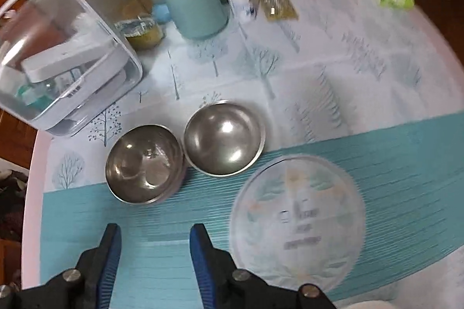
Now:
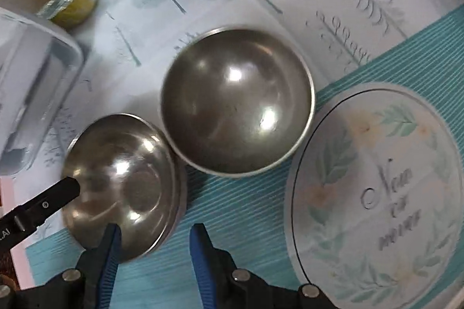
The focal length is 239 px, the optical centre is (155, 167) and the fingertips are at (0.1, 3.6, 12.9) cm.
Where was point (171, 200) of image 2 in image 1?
[172, 182]
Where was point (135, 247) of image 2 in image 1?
[141, 198]
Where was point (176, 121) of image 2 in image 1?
[190, 140]
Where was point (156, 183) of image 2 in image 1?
[167, 170]
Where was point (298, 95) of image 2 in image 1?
[254, 147]
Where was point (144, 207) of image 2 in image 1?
[155, 182]
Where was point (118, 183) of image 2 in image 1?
[146, 163]
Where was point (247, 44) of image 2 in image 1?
[240, 114]
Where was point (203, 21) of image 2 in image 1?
[226, 87]
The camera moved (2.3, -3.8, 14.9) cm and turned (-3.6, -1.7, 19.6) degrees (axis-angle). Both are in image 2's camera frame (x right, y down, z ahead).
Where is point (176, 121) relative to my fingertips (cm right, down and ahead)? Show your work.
Match in image 1: (190, 140)
Lens distortion: small
With the camera's turn undone = (190, 140) rotated by (3.6, 1.7, -19.6) degrees = (184, 113)
Disparity in x = 184 - 176 = 8 px, too small to triangulate
Depth by eye ≈ 17.0 cm
Right of the camera = (x - centre x) × depth / focal length = (176 - 155) × 17.0 / 239 = 1.5 cm
Down from the camera = (y - centre y) × depth / focal length = (121 - 167) × 17.0 / 239 = -3.3 cm
Offset = (right, down, depth) - fingertips = (1.5, -3.3, 17.0) - (0.1, 3.6, 12.9) = (1.4, -6.9, 4.1) cm
Between the fingers? no
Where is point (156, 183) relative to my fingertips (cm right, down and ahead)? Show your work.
Match in image 1: (167, 170)
Lens distortion: small
With the camera's turn undone = (167, 170) rotated by (3.6, 1.7, -19.6) degrees = (172, 150)
Disparity in y = 150 - 183 = -33 px
Pixels from centre = 150 - 167 = -17 px
Depth = (focal length × move down - pixels from centre × move ahead) / disparity = (239 × (-3.8) - (-17) × 14.9) / (-33) = (-908.2 - (-253.3)) / (-33) = -654.9 / (-33) = 19.8 cm
Right of the camera = (x - centre x) × depth / focal length = (156 - 155) × 19.8 / 239 = 0.1 cm
Down from the camera = (y - centre y) × depth / focal length = (183 - 167) × 19.8 / 239 = 1.3 cm
Offset = (right, down, depth) - fingertips = (0.1, 1.3, 19.8) - (0.1, 3.6, 12.9) = (0.0, -2.3, 6.9) cm
Between the fingers? no
